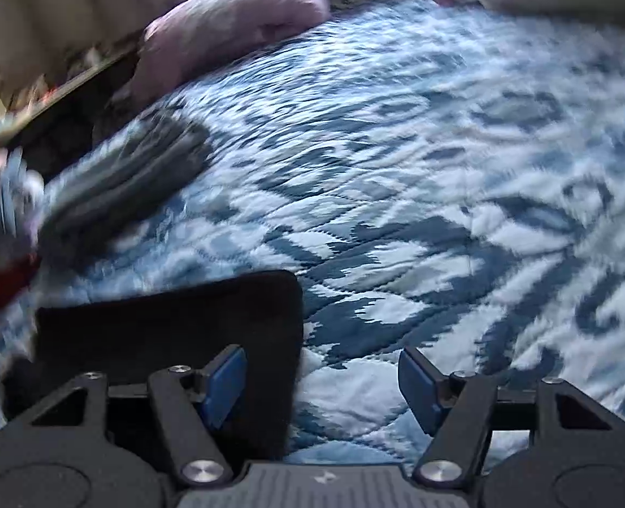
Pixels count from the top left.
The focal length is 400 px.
I'd like the distance from the camera to the surface at (112, 278). Tell me briefly.
Answer: Depth: 35.6 centimetres.
Work out whether the surface at (140, 73) or the surface at (101, 113) is the more distant one. Tell me briefly.
Answer: The surface at (101, 113) sits farther back.
What's the z-distance of the surface at (327, 470) from the camera? Tell me briefly.
Answer: Depth: 5.8 centimetres.
Of the surface at (516, 152) and the surface at (578, 39), which lies nearer to the camera? Tell me briefly.
Answer: It's the surface at (516, 152).
In this picture, how far from the camera is the surface at (269, 336)? Tell me briefly.
Answer: I'd say 22.2 centimetres.
Any idea how far the surface at (112, 278) is from the surface at (327, 470)? Tell me briefly.
Answer: Around 35.6 centimetres.
